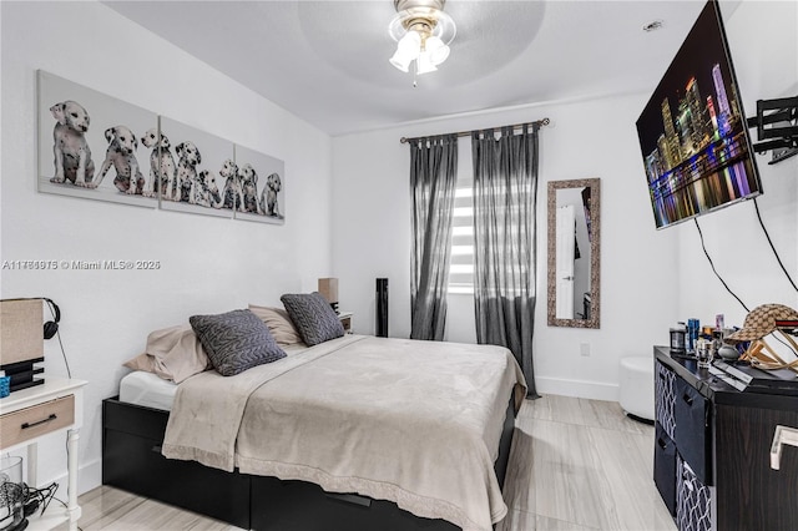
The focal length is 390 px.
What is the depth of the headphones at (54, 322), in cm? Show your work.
Edge pixels: (48, 297), (48, 340)
True size ~ 22.0 cm
Size in pixels = 340 - 297 = 43 px
Distance = focal length * true size / size in pixels = 390 * 22.0 / 43 = 199.5 cm
